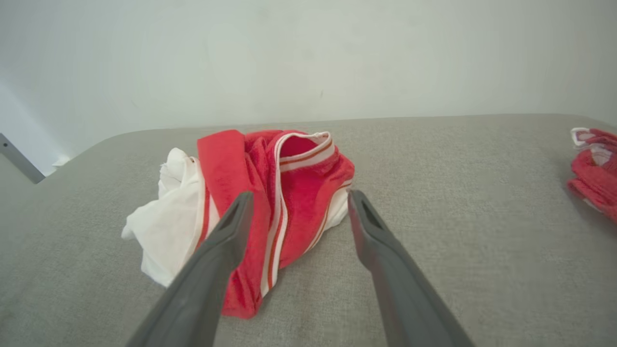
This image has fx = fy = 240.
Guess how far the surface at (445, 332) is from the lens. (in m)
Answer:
around 0.054 m
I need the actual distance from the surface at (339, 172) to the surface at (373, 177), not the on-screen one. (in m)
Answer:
around 0.092 m
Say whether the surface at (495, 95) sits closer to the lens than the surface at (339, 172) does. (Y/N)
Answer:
N
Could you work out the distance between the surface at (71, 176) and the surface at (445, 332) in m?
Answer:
around 0.611 m
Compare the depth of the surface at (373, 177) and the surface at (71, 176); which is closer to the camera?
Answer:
the surface at (373, 177)
